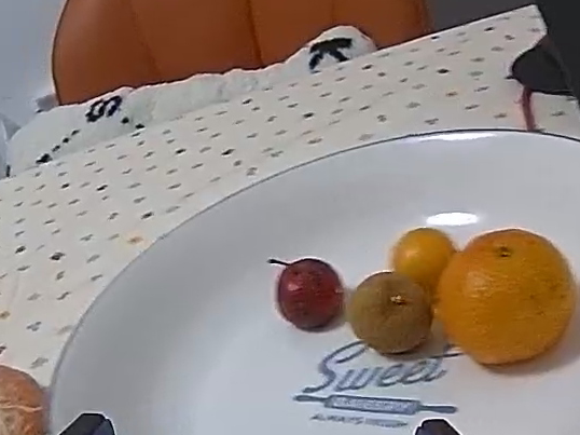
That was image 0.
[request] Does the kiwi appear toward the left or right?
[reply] Right.
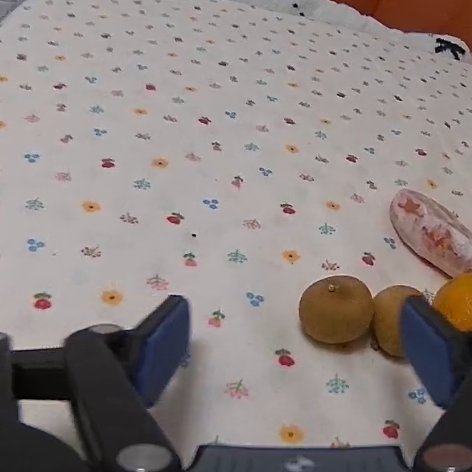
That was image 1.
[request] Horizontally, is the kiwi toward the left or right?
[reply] Right.
